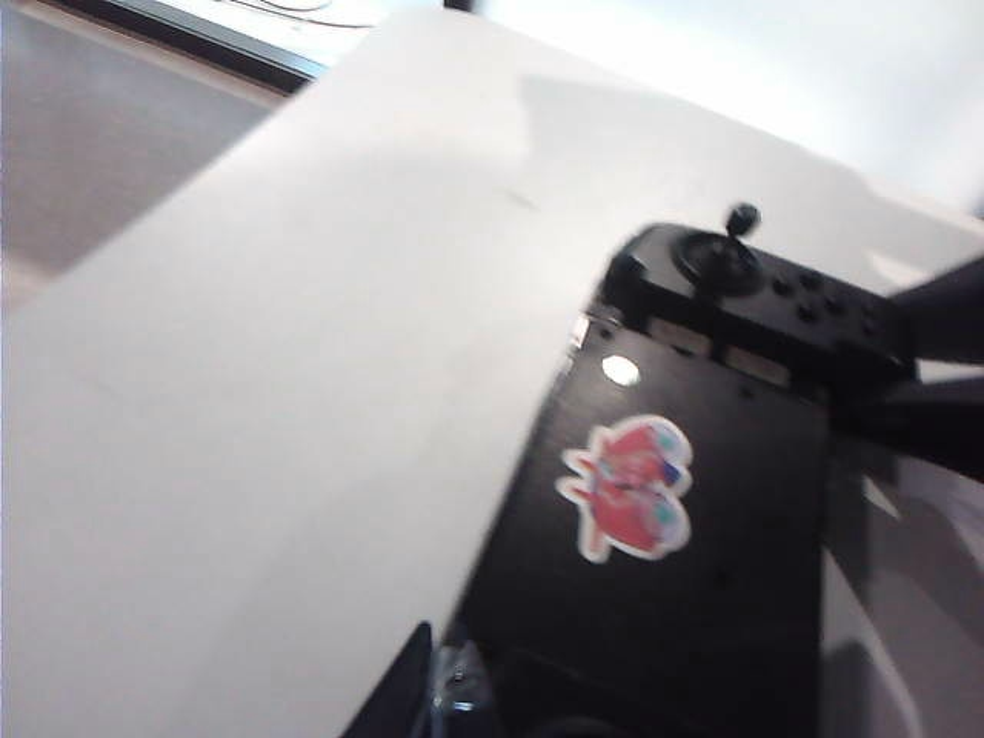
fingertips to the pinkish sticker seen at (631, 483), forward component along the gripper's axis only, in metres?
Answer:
0.077 metres.
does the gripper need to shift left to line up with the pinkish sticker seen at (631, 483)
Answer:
No.
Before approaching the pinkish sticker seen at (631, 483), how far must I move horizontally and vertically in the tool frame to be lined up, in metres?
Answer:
0.040 metres to the right, 0.032 metres down.
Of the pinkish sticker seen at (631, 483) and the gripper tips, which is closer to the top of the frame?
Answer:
The pinkish sticker seen at (631, 483).
